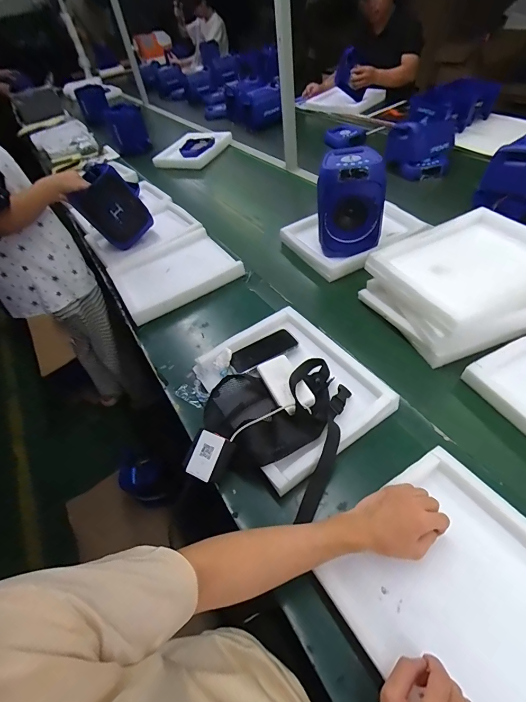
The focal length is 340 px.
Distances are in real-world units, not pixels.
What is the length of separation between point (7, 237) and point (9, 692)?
1249 millimetres

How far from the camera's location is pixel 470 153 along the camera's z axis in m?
1.386

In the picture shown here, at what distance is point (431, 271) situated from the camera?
779 millimetres

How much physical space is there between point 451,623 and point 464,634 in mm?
18

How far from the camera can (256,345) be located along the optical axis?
80.5cm

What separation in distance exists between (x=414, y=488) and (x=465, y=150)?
146.1 centimetres

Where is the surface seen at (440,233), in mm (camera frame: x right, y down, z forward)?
(446, -296, 860)

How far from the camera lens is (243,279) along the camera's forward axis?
1025mm

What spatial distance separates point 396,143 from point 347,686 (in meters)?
1.586

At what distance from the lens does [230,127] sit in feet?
6.951

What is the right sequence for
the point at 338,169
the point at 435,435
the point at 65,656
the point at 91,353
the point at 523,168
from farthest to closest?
the point at 91,353 → the point at 523,168 → the point at 338,169 → the point at 435,435 → the point at 65,656

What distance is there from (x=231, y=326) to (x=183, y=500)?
0.816 metres

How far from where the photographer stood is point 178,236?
1.168 metres

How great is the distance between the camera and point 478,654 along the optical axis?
46.7cm

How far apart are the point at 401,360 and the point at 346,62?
1831 mm

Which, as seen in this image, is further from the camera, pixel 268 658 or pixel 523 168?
pixel 523 168

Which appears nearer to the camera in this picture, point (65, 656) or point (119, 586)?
point (65, 656)

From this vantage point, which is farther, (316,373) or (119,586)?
(316,373)

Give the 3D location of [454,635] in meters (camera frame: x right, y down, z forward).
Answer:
(0.274, 0.405, 0.488)

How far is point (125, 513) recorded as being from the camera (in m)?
1.304

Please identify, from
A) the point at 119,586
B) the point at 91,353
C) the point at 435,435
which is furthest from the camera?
the point at 91,353

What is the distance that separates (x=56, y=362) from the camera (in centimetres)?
168.8

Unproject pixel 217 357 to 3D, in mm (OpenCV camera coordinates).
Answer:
(-105, 15, 781)
